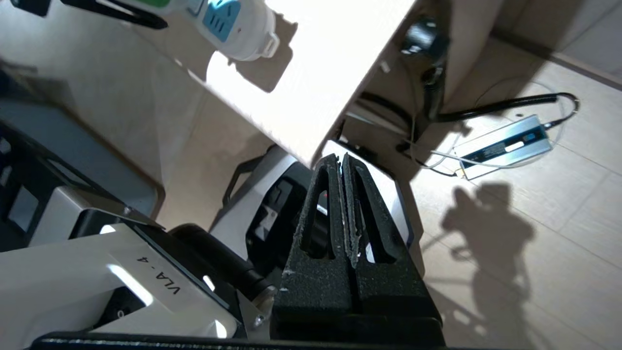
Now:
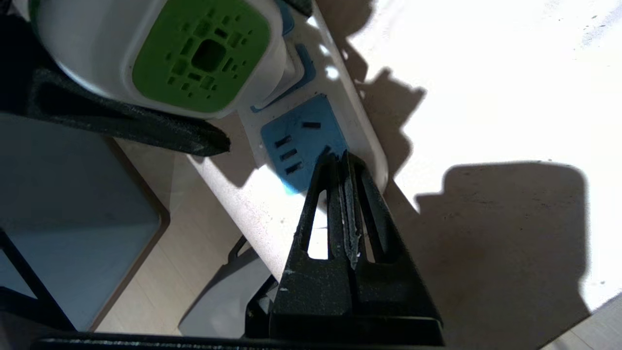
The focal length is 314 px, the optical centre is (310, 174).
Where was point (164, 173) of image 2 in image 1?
[160, 175]
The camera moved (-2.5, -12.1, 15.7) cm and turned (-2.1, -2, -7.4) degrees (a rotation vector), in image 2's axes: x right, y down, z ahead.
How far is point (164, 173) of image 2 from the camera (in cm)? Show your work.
In image 1: (160, 175)
Lens distortion: small
Without the rotation = (160, 175) rotated by (2.1, 2, 7.4) degrees = (175, 145)
Disparity in y = 145 − 173 = -28 px
Pixels from centre = 145 − 174 = -29 px
Depth = (focal length × move down − pixels from centre × move ahead) ÷ disparity = (314 × (-12.1) − (-29) × 15.7) ÷ (-28) = (-3799.4 − (-455.3)) ÷ (-28) = -3344.1 ÷ (-28) = 119.4 cm
